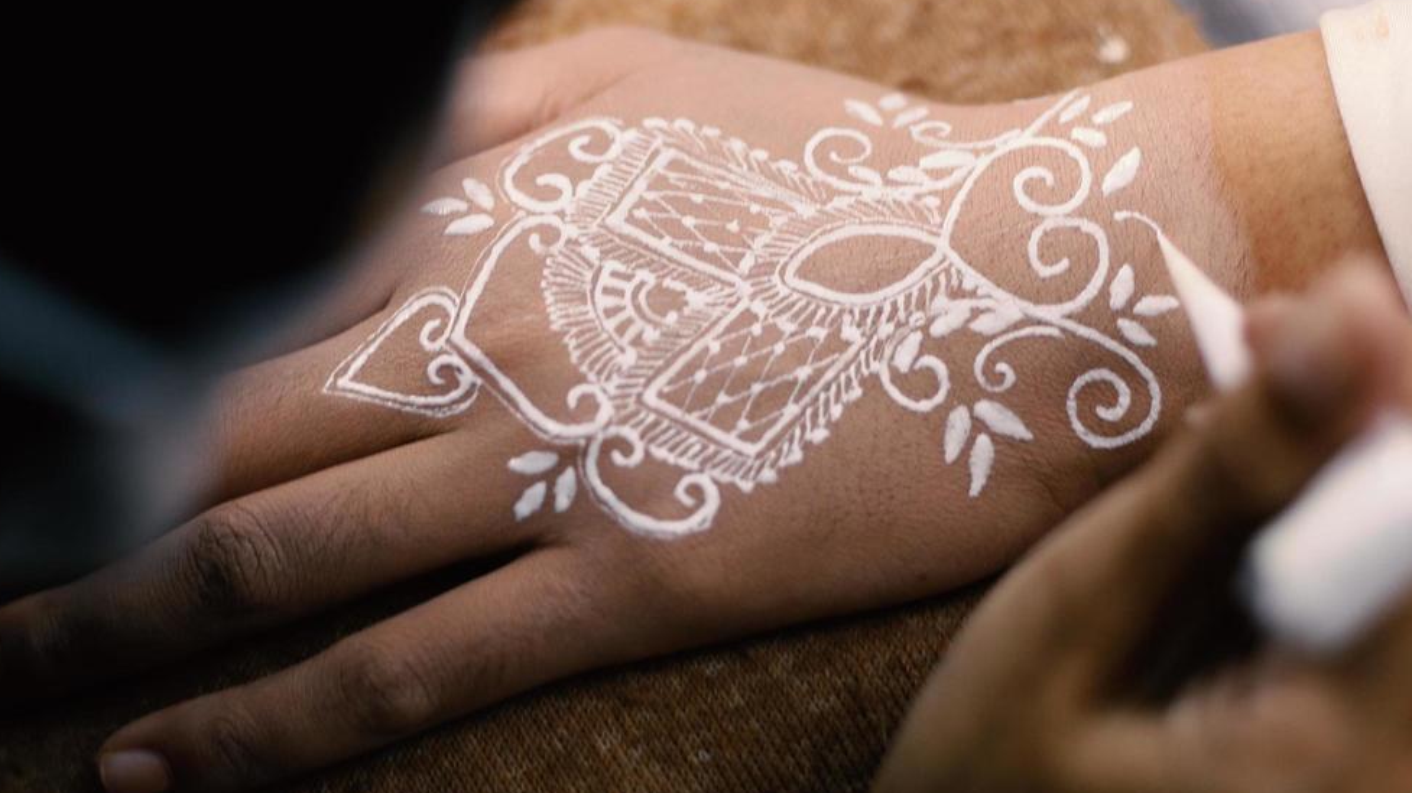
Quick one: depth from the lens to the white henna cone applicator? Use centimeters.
25.3
